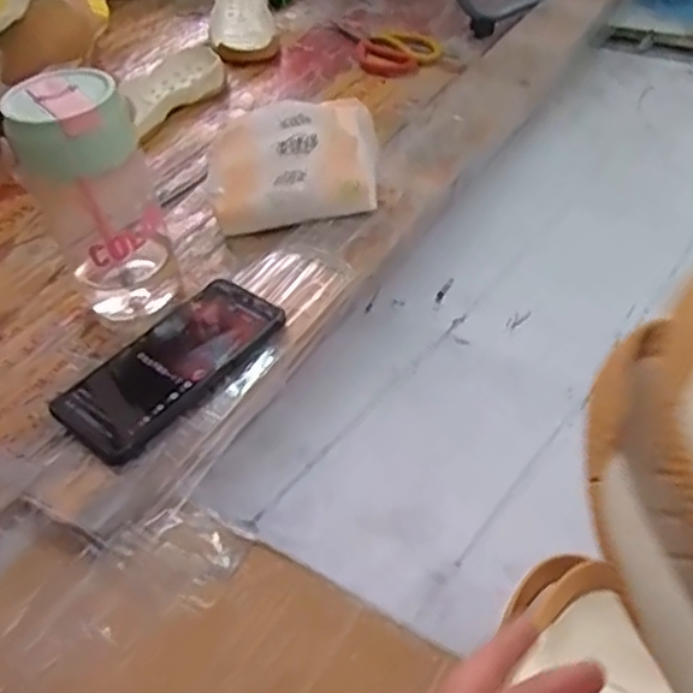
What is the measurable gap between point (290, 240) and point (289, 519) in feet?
0.836

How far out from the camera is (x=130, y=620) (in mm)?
450

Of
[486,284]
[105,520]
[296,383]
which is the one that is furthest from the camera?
[486,284]

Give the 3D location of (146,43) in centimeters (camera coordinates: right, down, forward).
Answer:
(-27.3, -41.4, 102.3)

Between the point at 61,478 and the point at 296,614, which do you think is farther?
the point at 61,478

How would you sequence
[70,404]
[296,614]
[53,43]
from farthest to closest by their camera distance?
[53,43] > [70,404] > [296,614]

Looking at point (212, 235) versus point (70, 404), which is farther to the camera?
point (212, 235)

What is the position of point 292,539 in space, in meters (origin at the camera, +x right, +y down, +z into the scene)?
(-0.036, 0.132, 0.518)

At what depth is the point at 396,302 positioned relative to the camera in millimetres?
679

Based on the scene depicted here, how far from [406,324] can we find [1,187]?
1.490 ft

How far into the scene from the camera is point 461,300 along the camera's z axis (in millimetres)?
671

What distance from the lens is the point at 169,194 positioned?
742 mm

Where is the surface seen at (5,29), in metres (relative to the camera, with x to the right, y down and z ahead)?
(-0.356, -0.332, 0.793)

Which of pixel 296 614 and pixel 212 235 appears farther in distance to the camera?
pixel 212 235

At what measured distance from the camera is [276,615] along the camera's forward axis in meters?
0.438

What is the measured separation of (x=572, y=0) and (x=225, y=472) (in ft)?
2.530

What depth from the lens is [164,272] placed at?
0.617 metres

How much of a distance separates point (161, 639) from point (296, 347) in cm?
23.1

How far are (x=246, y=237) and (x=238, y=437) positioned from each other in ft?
0.670

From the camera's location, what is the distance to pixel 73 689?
42.9 centimetres

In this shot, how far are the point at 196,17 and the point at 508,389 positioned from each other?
0.776 metres

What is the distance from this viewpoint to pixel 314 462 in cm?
56.2

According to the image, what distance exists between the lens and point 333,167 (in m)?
0.640
